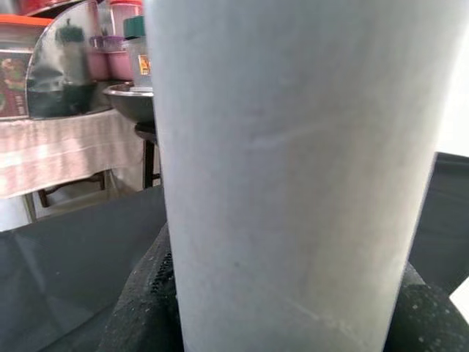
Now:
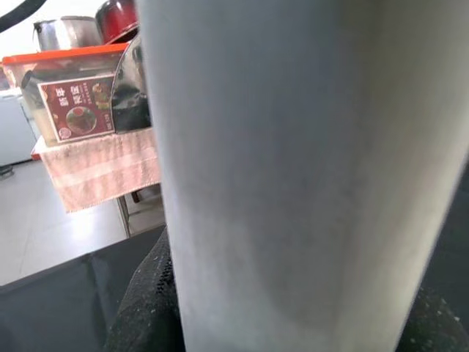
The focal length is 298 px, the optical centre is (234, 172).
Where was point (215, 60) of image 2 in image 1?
out of view
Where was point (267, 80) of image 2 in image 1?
out of view
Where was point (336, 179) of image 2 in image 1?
out of view
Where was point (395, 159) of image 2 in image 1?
out of view
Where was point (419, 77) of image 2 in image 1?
out of view
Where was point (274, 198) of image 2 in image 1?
out of view
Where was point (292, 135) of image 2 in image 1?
out of view
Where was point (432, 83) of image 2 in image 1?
out of view
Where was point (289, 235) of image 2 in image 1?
out of view
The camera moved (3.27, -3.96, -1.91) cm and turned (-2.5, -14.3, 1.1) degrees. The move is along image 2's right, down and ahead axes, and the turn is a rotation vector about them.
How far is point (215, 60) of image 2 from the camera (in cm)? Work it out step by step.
Same point in image 1: out of view, so can't triangulate
Depth: about 4.2 cm
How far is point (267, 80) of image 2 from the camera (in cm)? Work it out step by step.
Same point in image 1: out of view, so can't triangulate
Depth: about 4.1 cm
